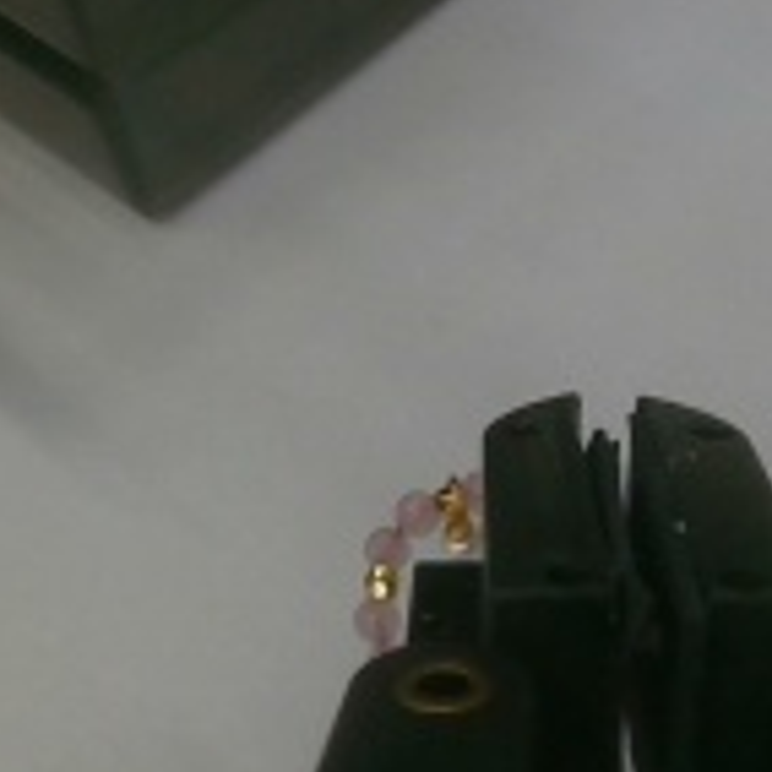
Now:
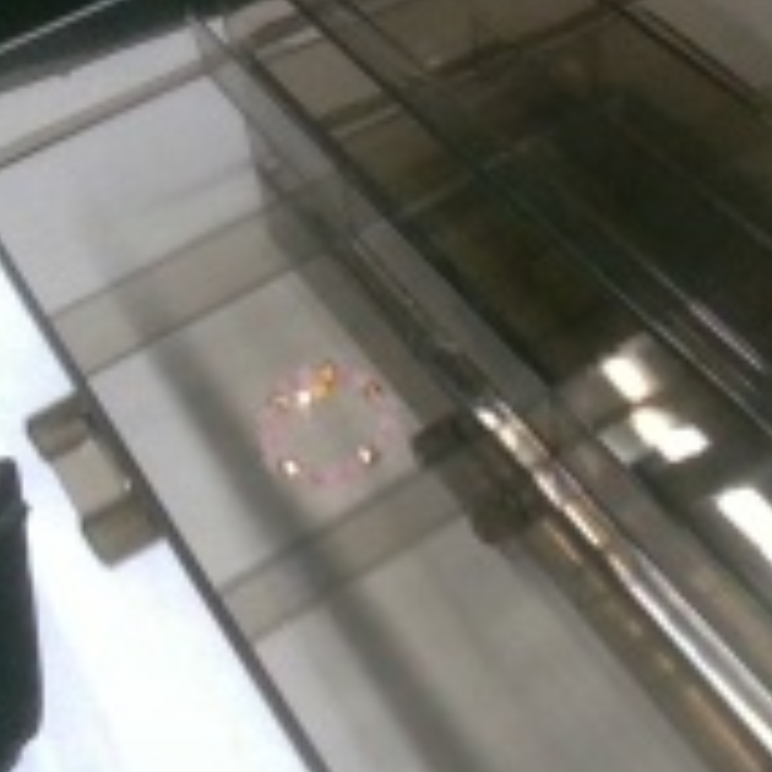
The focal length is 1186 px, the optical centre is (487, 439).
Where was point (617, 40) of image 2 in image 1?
out of view
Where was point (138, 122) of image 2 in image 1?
out of view
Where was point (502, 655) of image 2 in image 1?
out of view
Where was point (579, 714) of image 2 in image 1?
out of view
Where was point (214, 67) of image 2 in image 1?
out of view
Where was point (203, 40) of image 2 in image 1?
out of view
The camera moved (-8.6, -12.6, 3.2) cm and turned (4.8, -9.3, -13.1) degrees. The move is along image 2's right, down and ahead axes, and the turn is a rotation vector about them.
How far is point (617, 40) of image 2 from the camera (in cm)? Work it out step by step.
In image 1: out of view, so can't triangulate
Depth ≈ 31.3 cm
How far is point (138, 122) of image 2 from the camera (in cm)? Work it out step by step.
In image 1: out of view, so can't triangulate
Depth ≈ 28.8 cm
